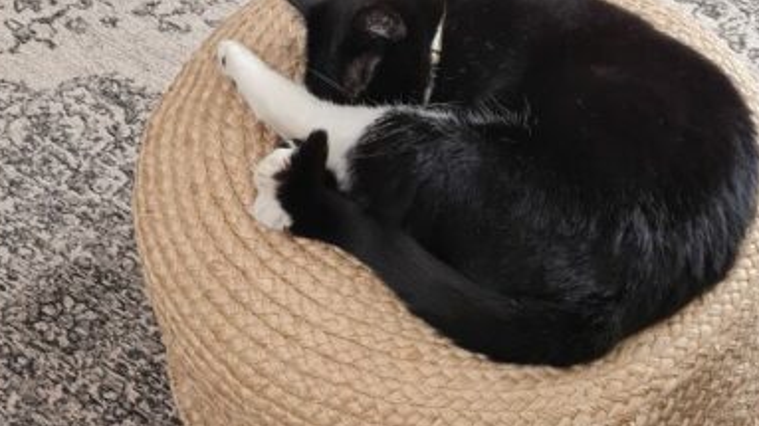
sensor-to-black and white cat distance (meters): 1.71
